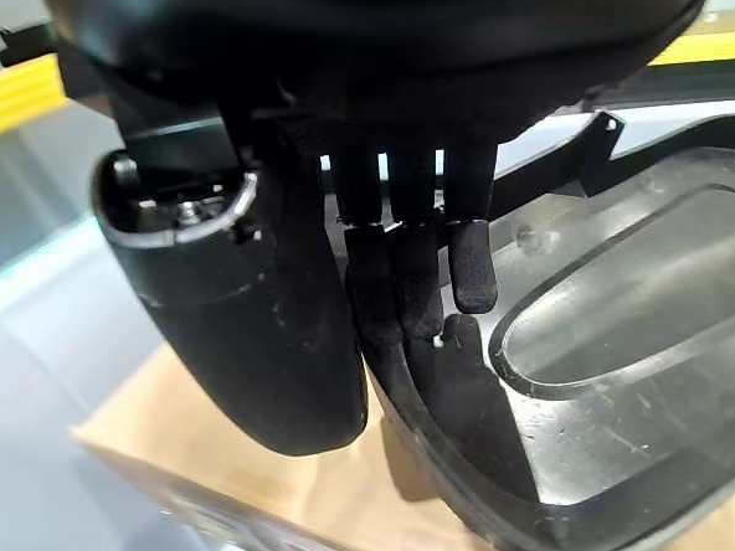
[request] What's the camera's distance to point [632, 57]? A rough figure will do. Answer in a sentence.
[reply] Point [632, 57] is at a depth of 2 inches.
[request] Estimate depth: point [713, 274]. A rough figure will do. Answer in a sentence.
[reply] Point [713, 274] lies at roughly 6 inches from the camera.
[request] depth of point [313, 432]
A rough figure will do. Answer in a sentence.
[reply] The range from the camera to point [313, 432] is 3 inches.
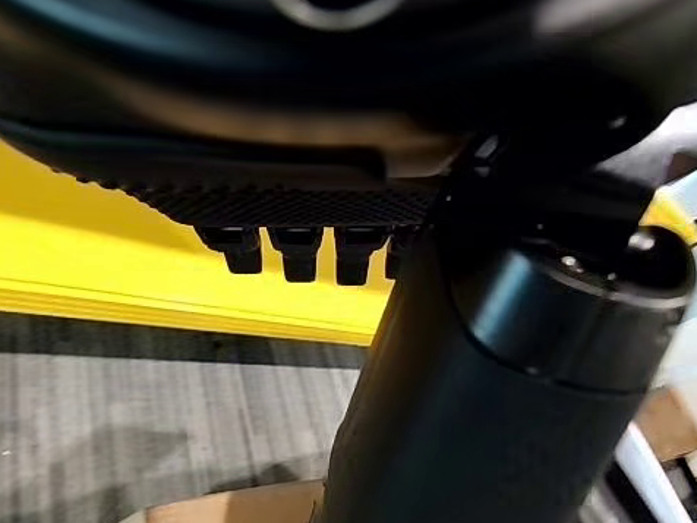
[request] What's the camera's distance to point [84, 289]? A rough figure will do. Answer in a sentence.
[reply] Point [84, 289] is at a depth of 19 inches.
[request] Estimate depth: point [530, 350]. A rough figure will do. Answer in a sentence.
[reply] Point [530, 350] lies at roughly 3 inches from the camera.
[request] depth of point [311, 440]
A rough figure will do. Answer in a sentence.
[reply] The range from the camera to point [311, 440] is 31 inches.
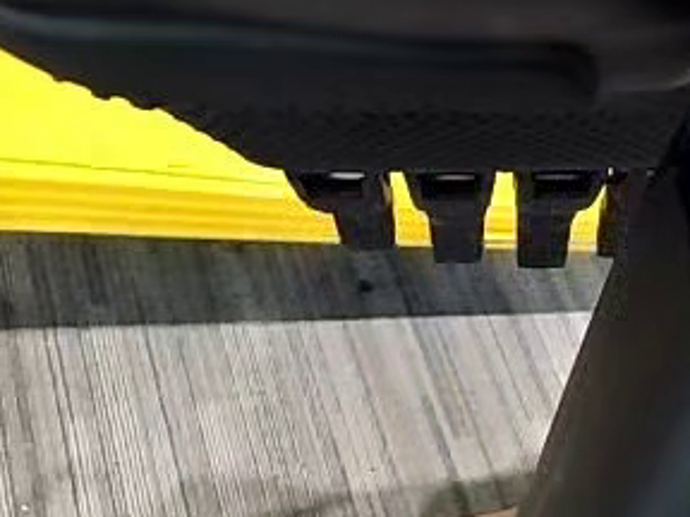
[request] What's the camera's distance to point [358, 360]? A rough figure will do. Answer in a sentence.
[reply] Point [358, 360] is at a depth of 28 inches.
[request] Estimate depth: point [291, 369]. A rough figure will do. Answer in a sentence.
[reply] Point [291, 369] lies at roughly 27 inches from the camera.
[request] depth of point [156, 384]
A rough figure will do. Answer in a sentence.
[reply] The range from the camera to point [156, 384] is 25 inches.
